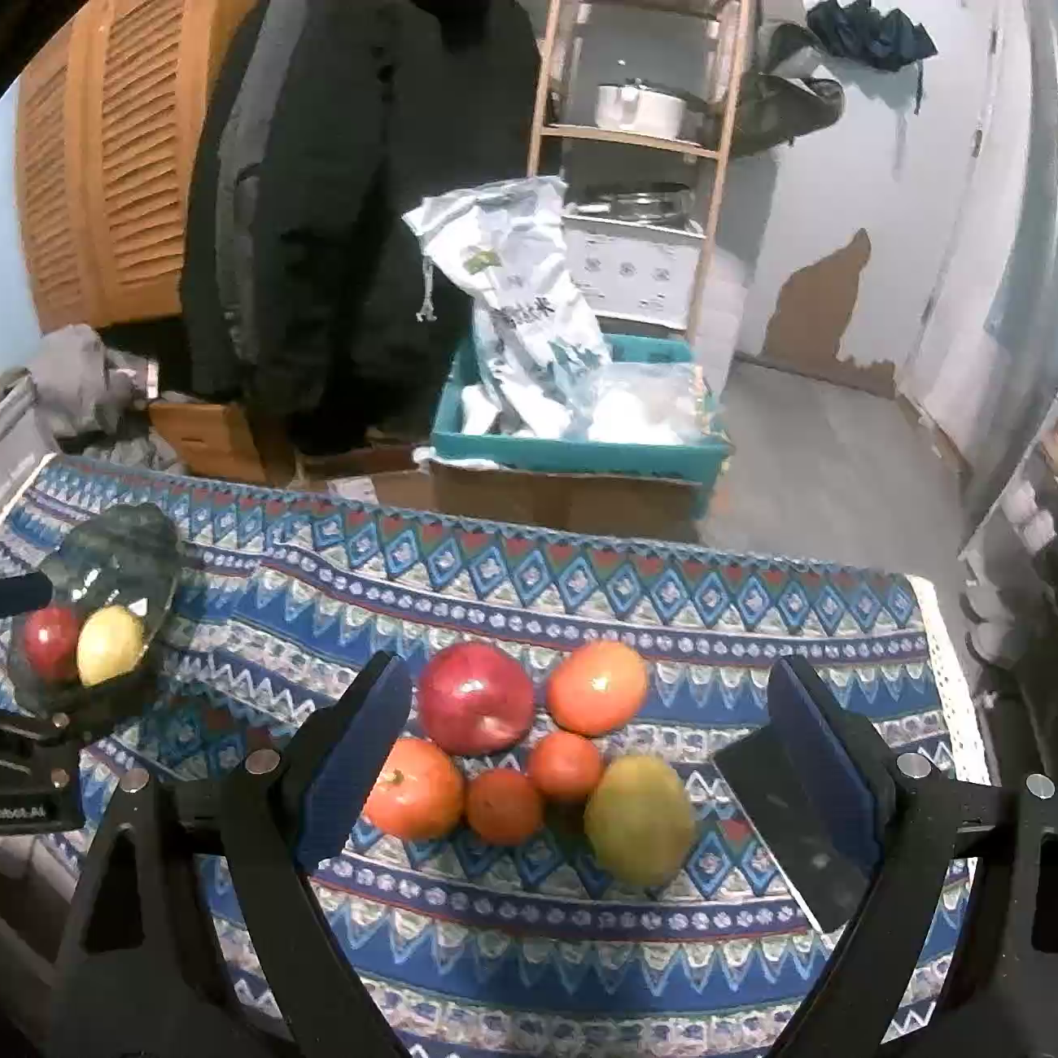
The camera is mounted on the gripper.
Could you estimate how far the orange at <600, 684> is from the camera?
I'd estimate 29.0 cm.
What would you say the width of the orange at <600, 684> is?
About 6.6 cm across.
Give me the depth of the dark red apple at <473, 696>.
26.8 cm or so.
